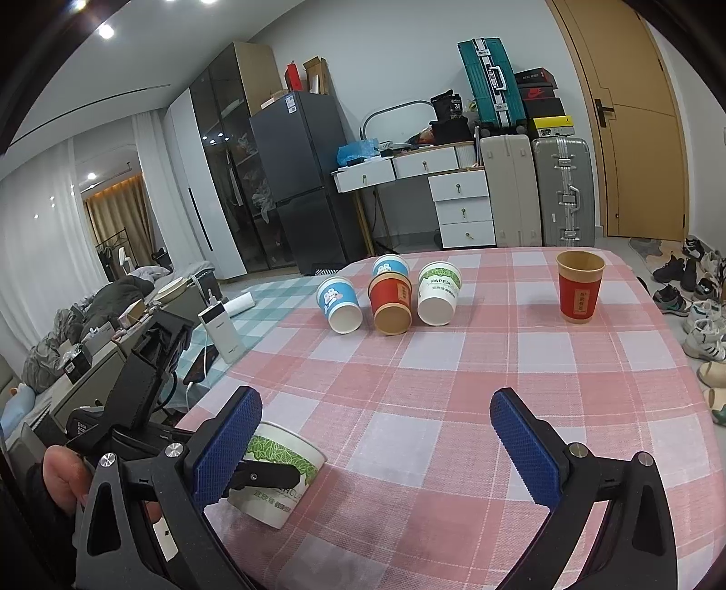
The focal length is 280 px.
Query: Would the white-and-green cup at (273,443) need a longer hook than the blue cup at (336,297) to pull it in to the camera?
Result: no
Query: To touch the white-and-green cup at (273,443), would the camera have to travel farther than the blue cup at (336,297) is from it?
Result: no
Query: To give the white-and-green cup at (273,443) more sideways clearance from the red cup at (573,304), which way should the white-and-green cup at (273,443) be slid in the image, left or right?
Result: left
Query: Turn the image a quarter turn anticlockwise: which of the white-and-green cup at (273,443) or the red cup at (573,304) is then nearer the right-hand edge?
Result: the white-and-green cup
Query: In pixel coordinates with the origin at the top-left and y increasing downward, which has the larger y value: the white-and-green cup at (273,443) or the red cup at (573,304)?
Result: the white-and-green cup
Query: If the image is turned a quarter turn counterclockwise, does the white-and-green cup at (273,443) end up lower or higher than the red cup at (573,304)?
Result: lower
